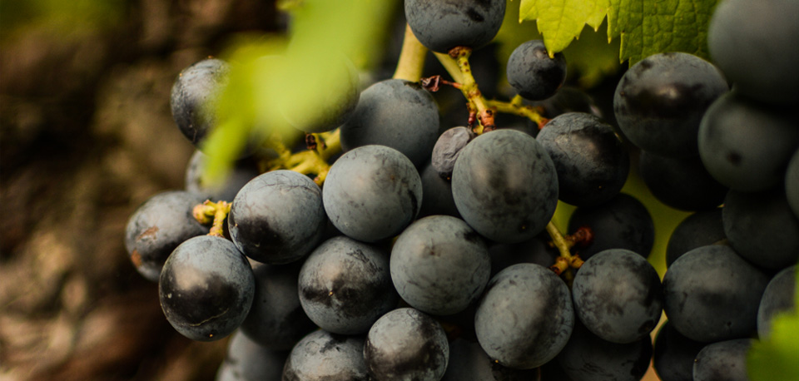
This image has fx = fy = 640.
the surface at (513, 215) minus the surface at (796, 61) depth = 2.0 cm
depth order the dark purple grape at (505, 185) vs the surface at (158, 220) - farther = the surface at (158, 220)
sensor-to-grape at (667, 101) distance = 8.4 cm
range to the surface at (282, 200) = 9.5 cm
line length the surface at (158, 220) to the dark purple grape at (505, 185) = 6.3 cm
